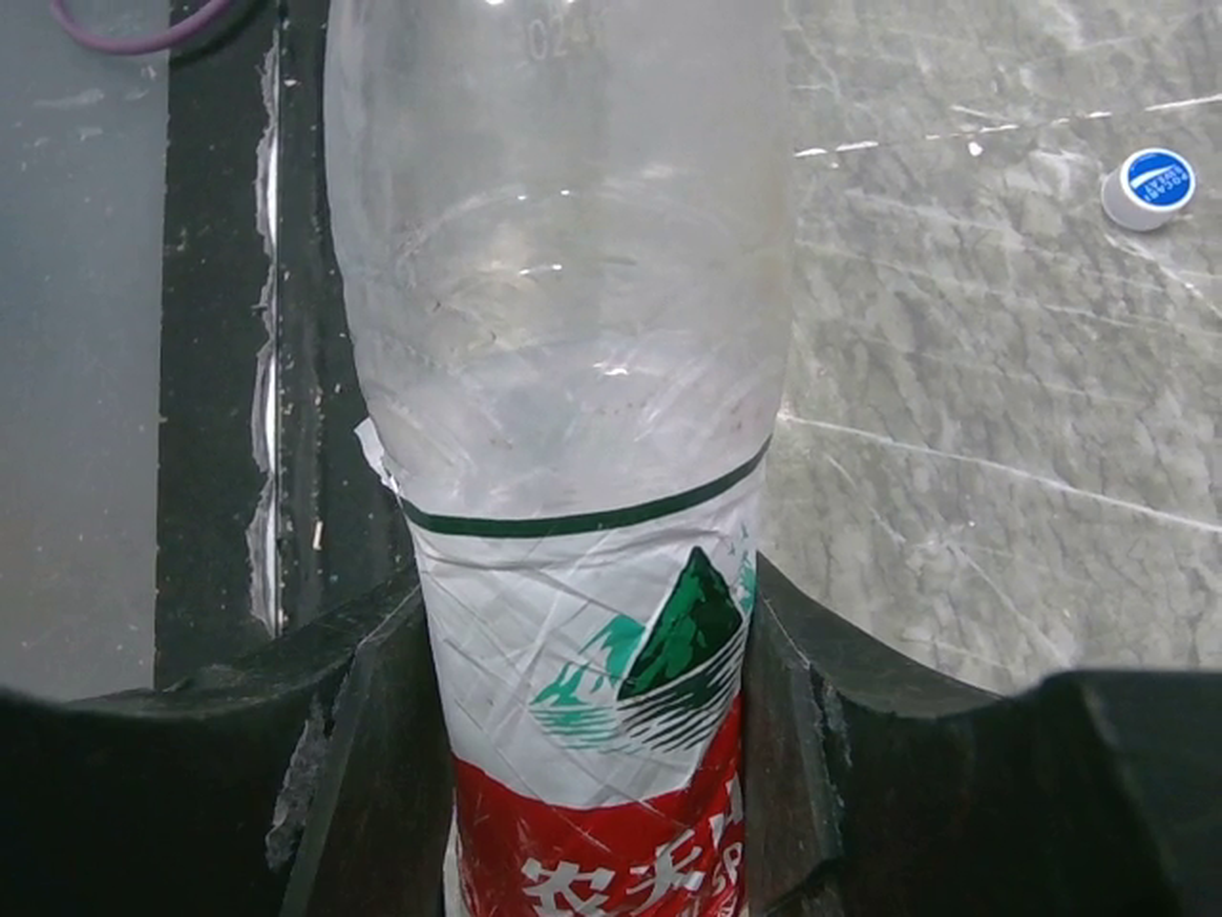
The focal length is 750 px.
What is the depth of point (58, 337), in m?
0.345
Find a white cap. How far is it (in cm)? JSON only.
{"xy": [1152, 186], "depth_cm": 30.3}
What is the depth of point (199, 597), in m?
0.313
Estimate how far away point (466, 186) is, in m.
0.075
